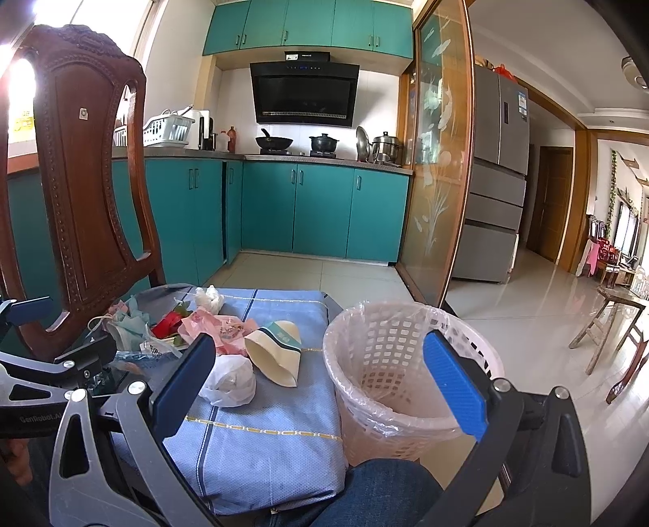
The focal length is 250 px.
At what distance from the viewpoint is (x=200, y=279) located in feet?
4.247

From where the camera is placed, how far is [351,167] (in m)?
1.732

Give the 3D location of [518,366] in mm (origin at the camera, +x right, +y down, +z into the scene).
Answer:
(1023, 537, 911)

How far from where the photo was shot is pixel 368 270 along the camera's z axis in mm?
1886

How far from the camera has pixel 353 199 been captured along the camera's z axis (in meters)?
1.814

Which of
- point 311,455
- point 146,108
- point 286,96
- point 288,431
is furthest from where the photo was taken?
point 286,96

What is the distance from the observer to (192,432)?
0.212 meters

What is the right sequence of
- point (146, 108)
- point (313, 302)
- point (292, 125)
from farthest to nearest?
1. point (292, 125)
2. point (146, 108)
3. point (313, 302)

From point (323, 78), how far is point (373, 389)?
2144 millimetres

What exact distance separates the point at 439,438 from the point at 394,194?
5.854ft

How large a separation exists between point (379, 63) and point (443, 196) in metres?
1.506

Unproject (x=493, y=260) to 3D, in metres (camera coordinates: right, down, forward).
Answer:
(1.475, -0.025, 1.767)

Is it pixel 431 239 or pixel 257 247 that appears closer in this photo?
pixel 431 239

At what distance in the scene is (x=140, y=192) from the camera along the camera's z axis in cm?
43.3

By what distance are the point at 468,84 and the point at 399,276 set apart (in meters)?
1.414

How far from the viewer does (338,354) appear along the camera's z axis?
13.14 inches

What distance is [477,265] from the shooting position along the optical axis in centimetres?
179.4

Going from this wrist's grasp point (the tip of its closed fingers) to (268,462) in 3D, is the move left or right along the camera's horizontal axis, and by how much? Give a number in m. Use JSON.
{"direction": "left", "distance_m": 0.056}

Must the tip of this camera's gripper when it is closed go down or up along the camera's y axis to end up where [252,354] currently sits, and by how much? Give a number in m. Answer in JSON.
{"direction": "down", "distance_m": 0.082}

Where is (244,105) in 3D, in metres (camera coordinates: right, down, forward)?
(-0.749, -1.533, 1.997)

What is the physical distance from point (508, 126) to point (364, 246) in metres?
1.633

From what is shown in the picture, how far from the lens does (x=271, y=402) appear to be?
27.6 cm

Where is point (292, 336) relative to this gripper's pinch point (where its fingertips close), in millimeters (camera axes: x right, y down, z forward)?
(-44, 72, 227)

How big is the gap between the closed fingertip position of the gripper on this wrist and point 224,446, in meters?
0.212

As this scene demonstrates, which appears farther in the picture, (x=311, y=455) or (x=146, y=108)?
(x=146, y=108)

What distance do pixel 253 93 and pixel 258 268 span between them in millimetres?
1546

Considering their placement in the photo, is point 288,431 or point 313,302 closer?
point 288,431
